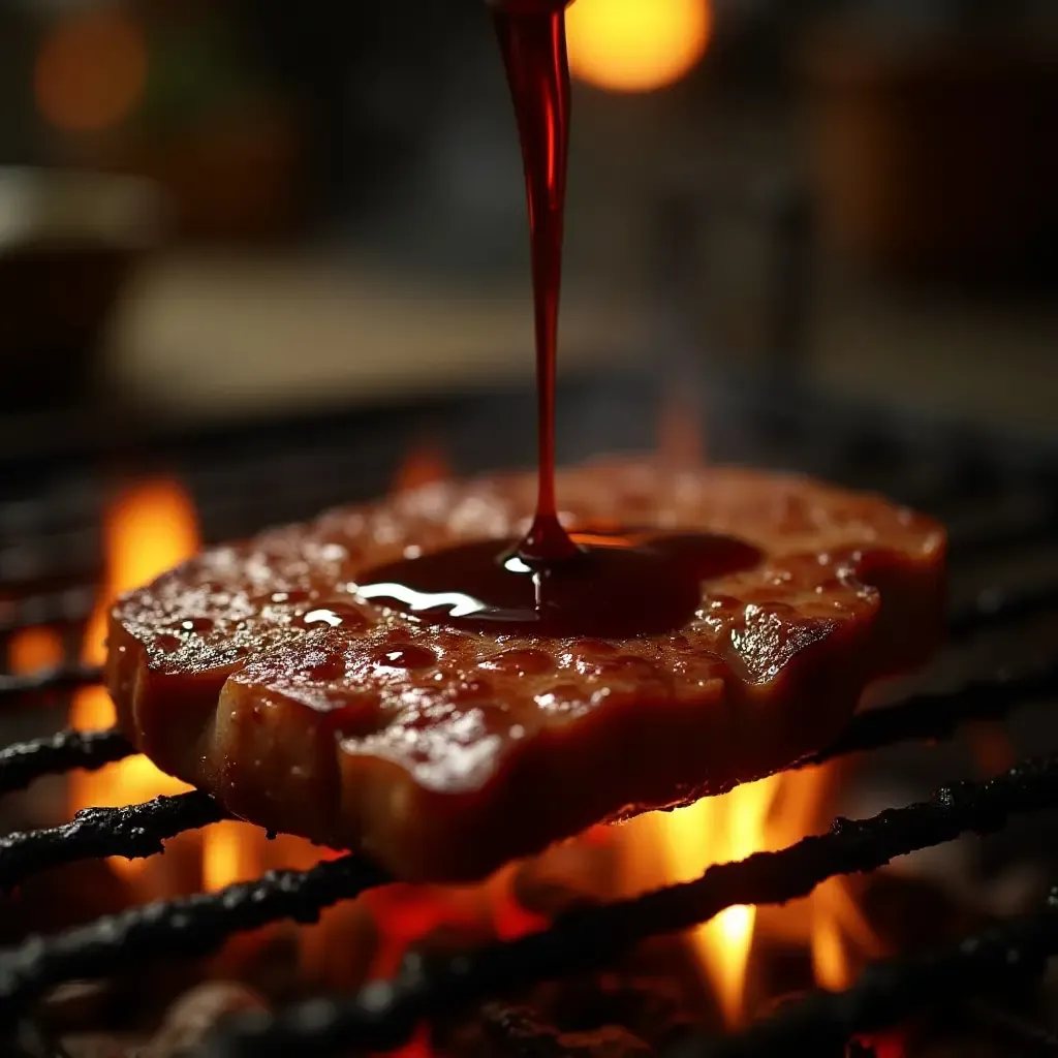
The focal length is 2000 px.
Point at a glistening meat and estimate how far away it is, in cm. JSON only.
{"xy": [514, 703], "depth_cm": 34.6}
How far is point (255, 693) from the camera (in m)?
0.35
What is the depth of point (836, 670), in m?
0.37
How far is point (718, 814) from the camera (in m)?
0.42
